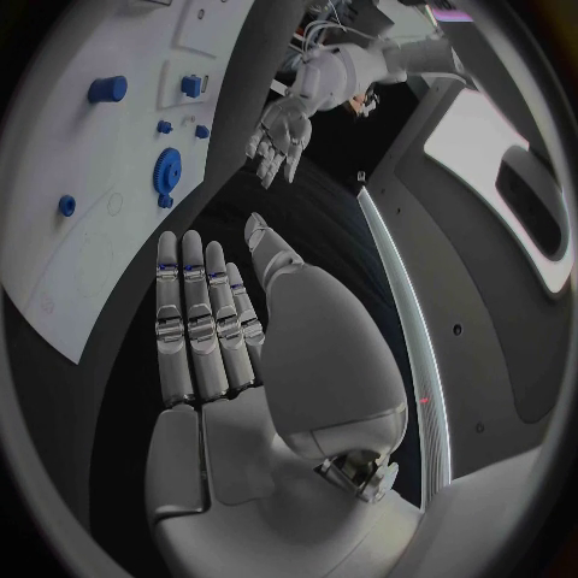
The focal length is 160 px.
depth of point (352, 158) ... 2.504 m
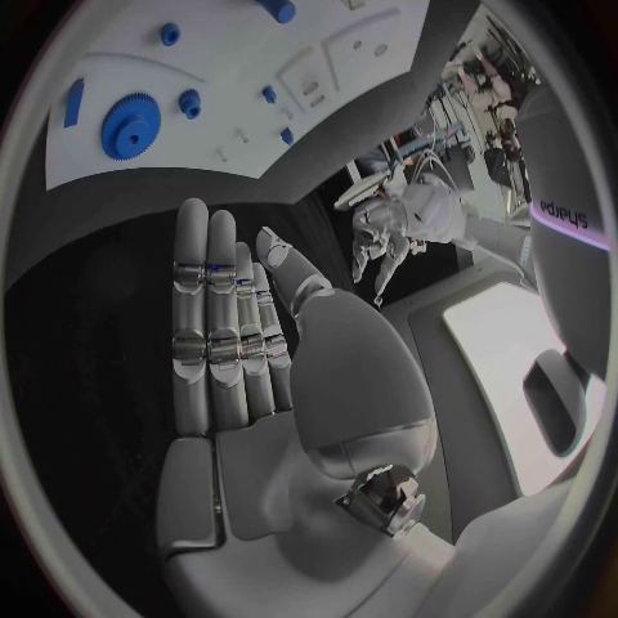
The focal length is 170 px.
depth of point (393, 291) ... 3.087 m
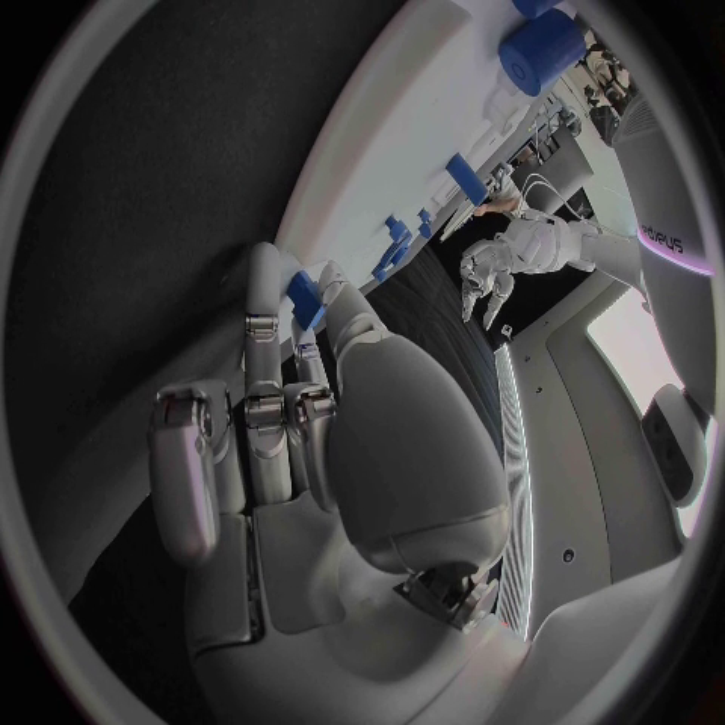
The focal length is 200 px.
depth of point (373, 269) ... 0.290 m
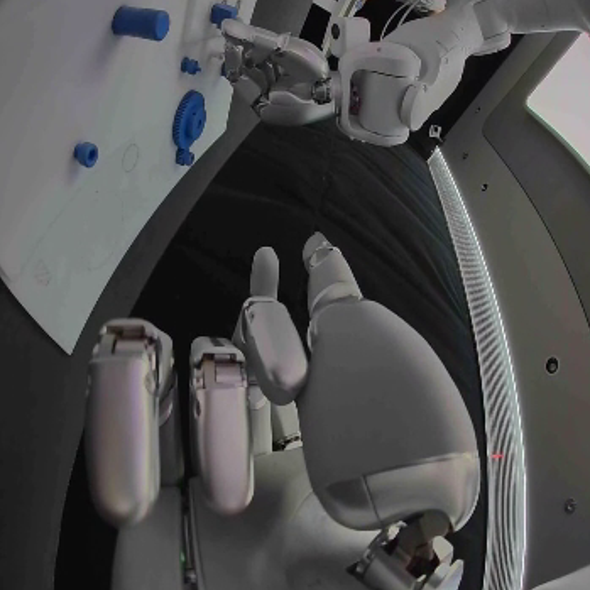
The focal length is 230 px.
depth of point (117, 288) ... 0.243 m
